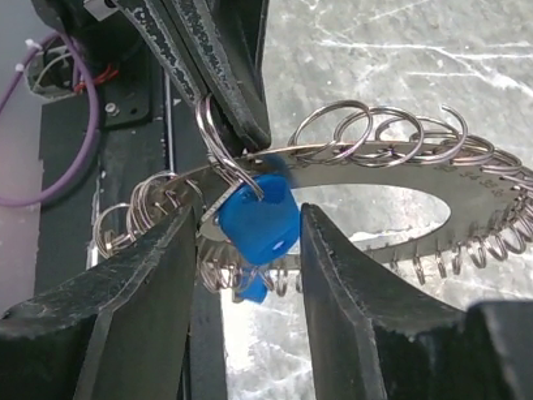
The Euclidean distance from the gripper fingertips to the blue key at pixel (254, 219) is 0.3 inches.
